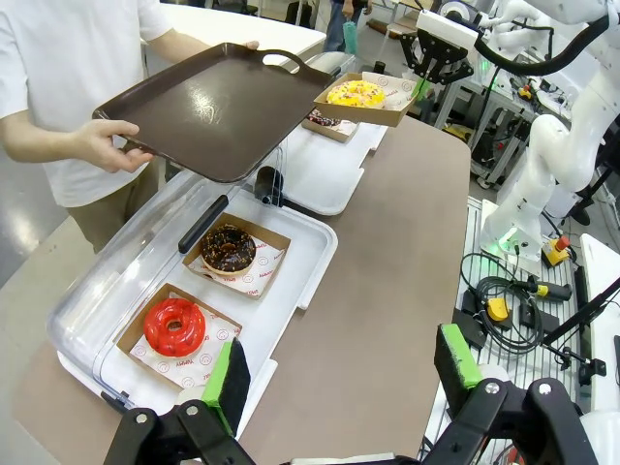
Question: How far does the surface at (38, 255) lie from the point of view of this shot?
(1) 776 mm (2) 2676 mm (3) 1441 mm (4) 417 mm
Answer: (3) 1441 mm

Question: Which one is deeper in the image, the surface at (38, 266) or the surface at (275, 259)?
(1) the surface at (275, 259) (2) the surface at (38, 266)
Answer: (2) the surface at (38, 266)

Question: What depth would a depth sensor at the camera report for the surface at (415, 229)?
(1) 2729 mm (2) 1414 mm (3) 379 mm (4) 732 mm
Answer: (4) 732 mm

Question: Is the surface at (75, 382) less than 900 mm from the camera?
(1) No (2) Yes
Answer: (2) Yes

